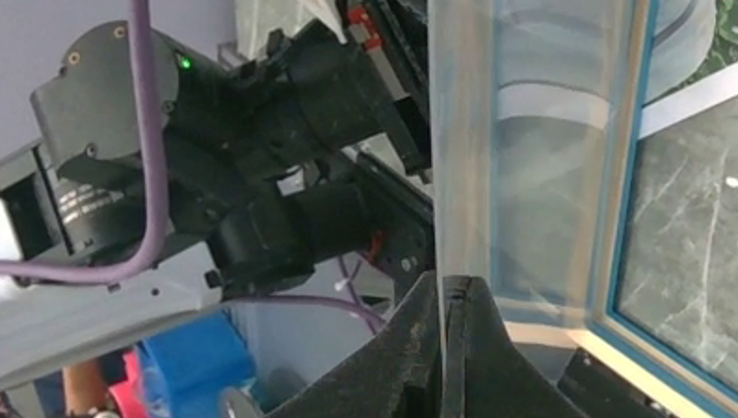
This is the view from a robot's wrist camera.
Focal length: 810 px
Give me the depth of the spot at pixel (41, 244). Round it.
42 centimetres from the camera.
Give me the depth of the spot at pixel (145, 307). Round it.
59 centimetres from the camera.
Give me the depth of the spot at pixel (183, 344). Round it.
109 centimetres from the camera.
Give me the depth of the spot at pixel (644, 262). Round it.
44 centimetres from the camera.
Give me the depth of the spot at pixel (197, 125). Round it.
35 centimetres from the camera.
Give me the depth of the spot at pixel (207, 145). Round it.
37 centimetres from the camera.
